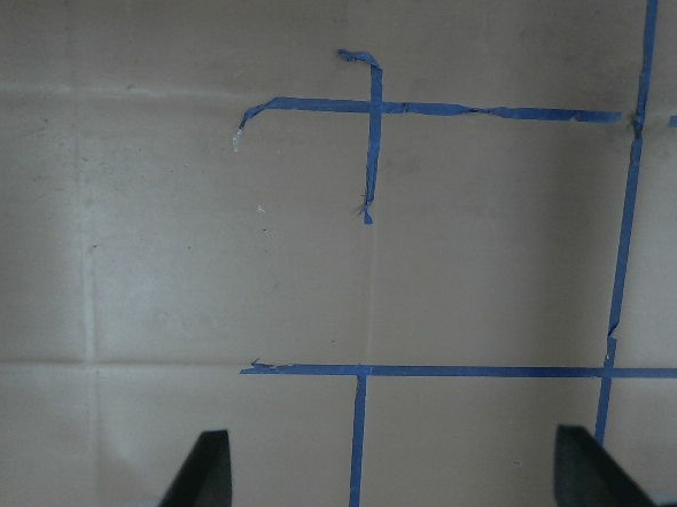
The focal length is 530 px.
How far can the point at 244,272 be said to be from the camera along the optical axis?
0.485 metres

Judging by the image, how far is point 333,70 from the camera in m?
0.455

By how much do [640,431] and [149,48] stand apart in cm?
58.7

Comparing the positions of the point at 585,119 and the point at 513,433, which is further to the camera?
the point at 513,433

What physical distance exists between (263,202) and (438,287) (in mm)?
179

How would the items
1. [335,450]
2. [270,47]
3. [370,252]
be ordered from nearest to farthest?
[270,47] → [370,252] → [335,450]

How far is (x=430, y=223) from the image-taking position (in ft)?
1.585

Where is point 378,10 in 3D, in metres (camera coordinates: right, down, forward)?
(0.033, -0.205, 0.447)

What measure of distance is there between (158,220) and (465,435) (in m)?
0.354

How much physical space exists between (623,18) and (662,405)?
1.220 feet

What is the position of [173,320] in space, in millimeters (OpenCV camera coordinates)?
(-150, 61, 491)

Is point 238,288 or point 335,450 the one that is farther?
point 335,450

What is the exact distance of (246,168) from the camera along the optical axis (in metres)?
0.468

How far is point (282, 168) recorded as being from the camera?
18.46 inches

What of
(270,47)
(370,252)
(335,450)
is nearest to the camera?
(270,47)

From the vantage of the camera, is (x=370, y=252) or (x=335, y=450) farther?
(x=335, y=450)

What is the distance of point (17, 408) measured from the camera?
502mm

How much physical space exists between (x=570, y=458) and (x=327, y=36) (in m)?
0.400

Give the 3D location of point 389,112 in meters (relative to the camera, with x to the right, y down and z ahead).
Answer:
(0.045, -0.123, 0.463)

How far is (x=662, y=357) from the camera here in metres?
0.517

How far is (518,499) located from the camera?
540 mm

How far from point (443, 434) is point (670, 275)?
0.265 m

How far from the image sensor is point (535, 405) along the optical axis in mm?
521
